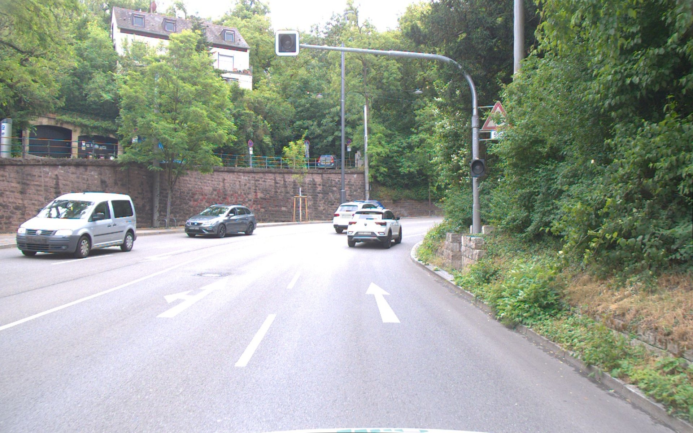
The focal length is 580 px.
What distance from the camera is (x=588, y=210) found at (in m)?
7.65

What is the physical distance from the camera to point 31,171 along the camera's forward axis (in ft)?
86.6

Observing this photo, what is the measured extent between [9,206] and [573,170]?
23994 mm

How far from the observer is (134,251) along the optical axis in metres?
19.4

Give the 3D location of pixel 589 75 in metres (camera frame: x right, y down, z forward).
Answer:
(3.22, -1.78, 7.89)

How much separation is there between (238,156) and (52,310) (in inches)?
1737

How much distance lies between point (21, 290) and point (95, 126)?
34.9m

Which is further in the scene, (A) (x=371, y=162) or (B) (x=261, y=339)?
(A) (x=371, y=162)

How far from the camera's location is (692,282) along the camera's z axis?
20.9 ft

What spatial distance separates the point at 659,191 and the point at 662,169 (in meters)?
0.32

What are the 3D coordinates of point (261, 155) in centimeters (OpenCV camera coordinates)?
(-890, -536, 5686)

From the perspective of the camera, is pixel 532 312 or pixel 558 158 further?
pixel 558 158

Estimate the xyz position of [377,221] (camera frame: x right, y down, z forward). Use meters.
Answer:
(1.01, 0.32, 23.49)

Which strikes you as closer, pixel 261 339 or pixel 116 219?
pixel 261 339

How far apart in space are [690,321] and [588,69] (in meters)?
3.95

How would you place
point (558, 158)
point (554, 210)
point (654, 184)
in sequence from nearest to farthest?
point (654, 184) < point (554, 210) < point (558, 158)

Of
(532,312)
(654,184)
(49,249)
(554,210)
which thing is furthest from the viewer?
(49,249)

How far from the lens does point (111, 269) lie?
14431mm

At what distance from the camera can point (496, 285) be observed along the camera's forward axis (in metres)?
9.24

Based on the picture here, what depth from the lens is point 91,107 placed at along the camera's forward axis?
4574 cm

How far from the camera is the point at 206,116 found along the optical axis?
30786 mm

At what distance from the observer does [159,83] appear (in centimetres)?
3197

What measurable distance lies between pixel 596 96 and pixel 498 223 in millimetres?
5734
